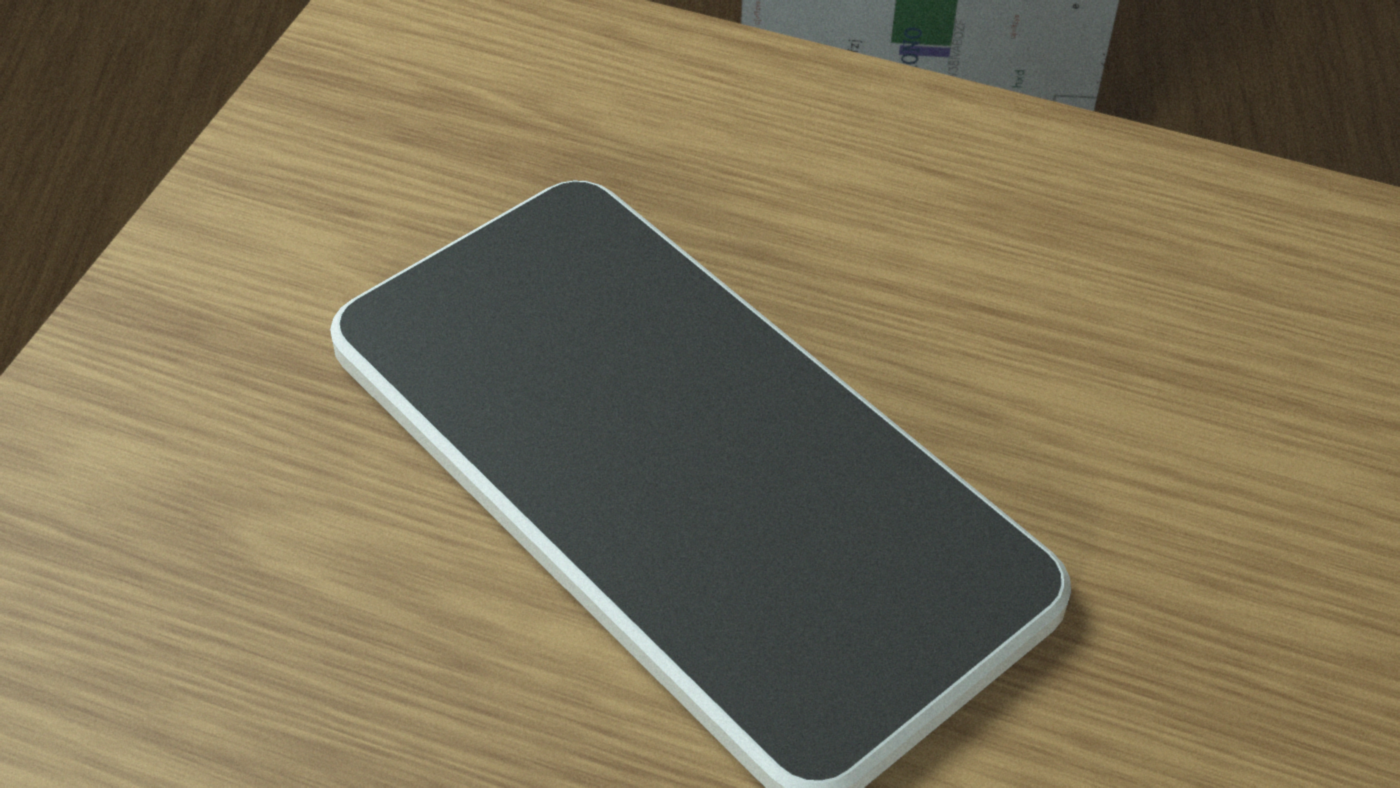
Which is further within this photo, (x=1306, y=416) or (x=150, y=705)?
(x=1306, y=416)

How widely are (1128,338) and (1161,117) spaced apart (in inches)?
94.77

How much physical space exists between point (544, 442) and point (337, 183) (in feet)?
0.319

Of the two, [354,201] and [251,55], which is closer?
[354,201]

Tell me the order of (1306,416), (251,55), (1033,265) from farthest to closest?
(251,55), (1033,265), (1306,416)

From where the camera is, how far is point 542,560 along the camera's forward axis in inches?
14.02

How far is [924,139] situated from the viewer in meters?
0.441

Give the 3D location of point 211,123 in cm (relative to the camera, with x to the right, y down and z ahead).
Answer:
(-11.4, -6.3, 44.0)

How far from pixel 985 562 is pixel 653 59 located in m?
0.168

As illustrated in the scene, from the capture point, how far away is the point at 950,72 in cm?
250.0

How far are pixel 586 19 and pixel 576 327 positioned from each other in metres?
0.112

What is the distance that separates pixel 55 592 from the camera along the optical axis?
13.92 inches

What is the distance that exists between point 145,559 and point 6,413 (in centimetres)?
5.0

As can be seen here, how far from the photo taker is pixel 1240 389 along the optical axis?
0.392m

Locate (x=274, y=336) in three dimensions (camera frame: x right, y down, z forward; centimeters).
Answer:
(-9.0, -1.2, 39.7)

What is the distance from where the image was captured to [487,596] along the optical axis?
1.163 ft

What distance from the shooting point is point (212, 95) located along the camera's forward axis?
2703 millimetres

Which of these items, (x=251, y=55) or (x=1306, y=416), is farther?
(x=251, y=55)

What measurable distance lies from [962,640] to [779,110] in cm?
15.7

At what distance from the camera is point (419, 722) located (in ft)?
1.105

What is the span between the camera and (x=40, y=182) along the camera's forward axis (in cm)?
257.9

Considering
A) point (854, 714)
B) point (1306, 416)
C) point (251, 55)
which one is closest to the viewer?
point (854, 714)

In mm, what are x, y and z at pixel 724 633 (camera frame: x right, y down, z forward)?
(4, 43, 340)
